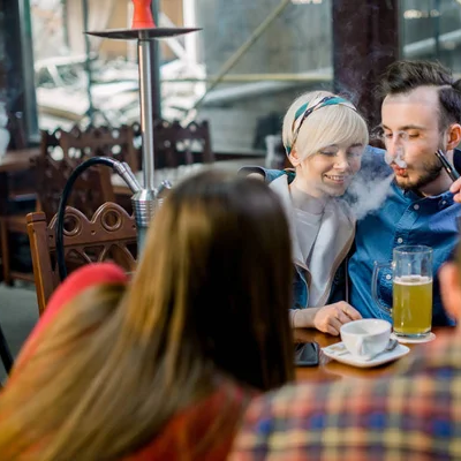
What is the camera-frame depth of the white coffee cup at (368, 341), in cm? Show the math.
Edges: (339, 333), (391, 333)
Actual size across the line of sight ≈ 10.6 cm
Apparent size = 391 - 339 = 52 px
Focal length ≈ 850 px
Distance = focal length · actual size / apparent size = 850 · 10.6 / 52 = 173.3 cm
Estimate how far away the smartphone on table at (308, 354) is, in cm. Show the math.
Edges: (294, 354), (319, 354)
Actual size across the line of sight ≈ 5.2 cm
Apparent size = 319 - 294 = 25 px
Distance = focal length · actual size / apparent size = 850 · 5.2 / 25 = 176.8 cm
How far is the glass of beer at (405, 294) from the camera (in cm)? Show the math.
Edges: (402, 245), (402, 342)
Actual size across the line of sight ≈ 21.6 cm
Apparent size = 342 - 245 = 97 px
Distance = focal length · actual size / apparent size = 850 · 21.6 / 97 = 189.3 cm
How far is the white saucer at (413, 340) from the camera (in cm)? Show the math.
Edges: (391, 338), (435, 337)
Actual size across the line of sight ≈ 9.9 cm
Apparent size = √((435 - 391)² + (338 - 337)²) = 44 px
Distance = focal length · actual size / apparent size = 850 · 9.9 / 44 = 191.2 cm
